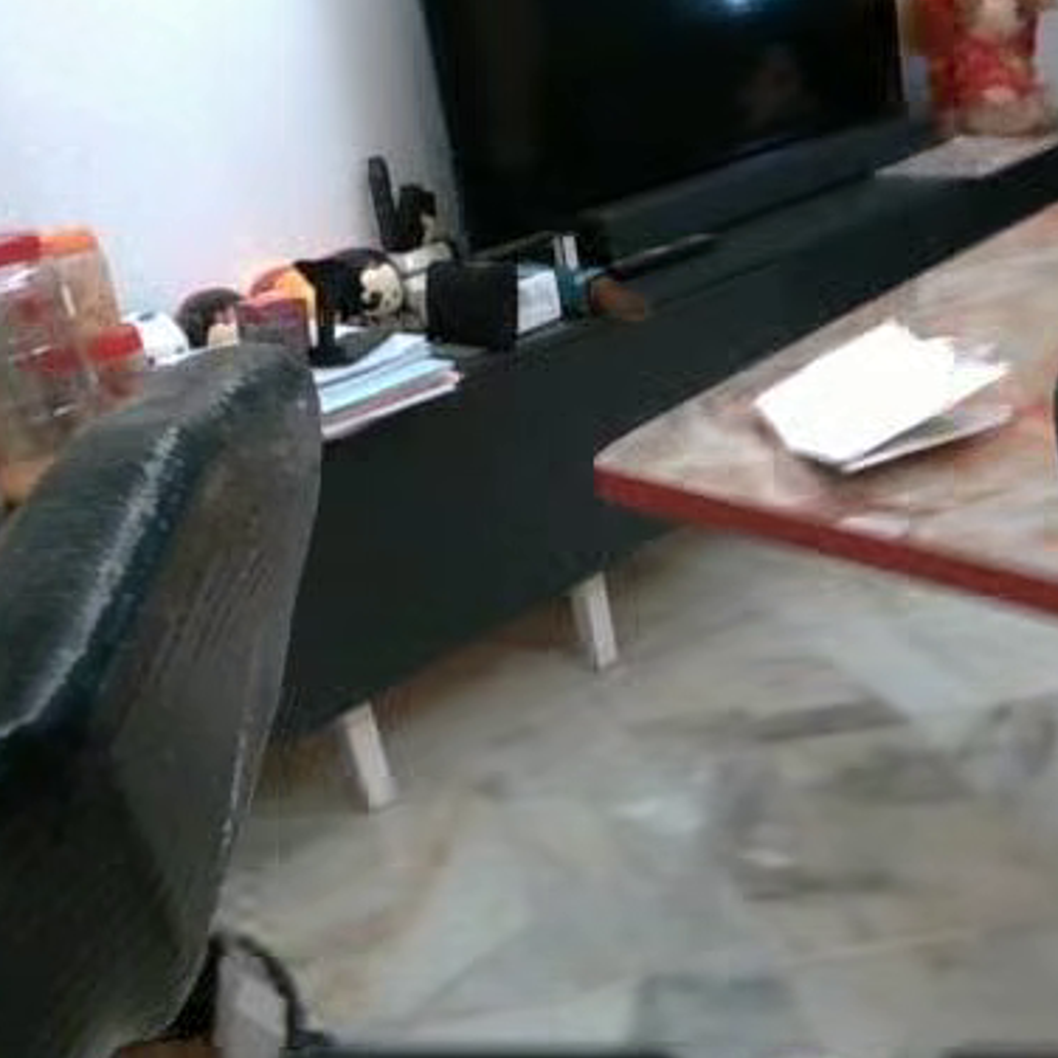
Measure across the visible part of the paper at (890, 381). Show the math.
True size ≈ 9.5 cm
Edge pixels: (783, 439), (957, 346)
Size in pixels = √((957 − 783)² + (439 − 346)²) = 197 px
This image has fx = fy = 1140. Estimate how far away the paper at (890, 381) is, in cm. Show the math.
Depth = focal length × true size / size in pixels = 1140 × 9.5 / 197 = 55.0 cm
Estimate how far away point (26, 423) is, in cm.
110.6
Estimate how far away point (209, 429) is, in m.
0.074
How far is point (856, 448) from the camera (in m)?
0.480
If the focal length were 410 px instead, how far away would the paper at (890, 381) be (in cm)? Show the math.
Depth = focal length × true size / size in pixels = 410 × 9.5 / 197 = 19.8 cm
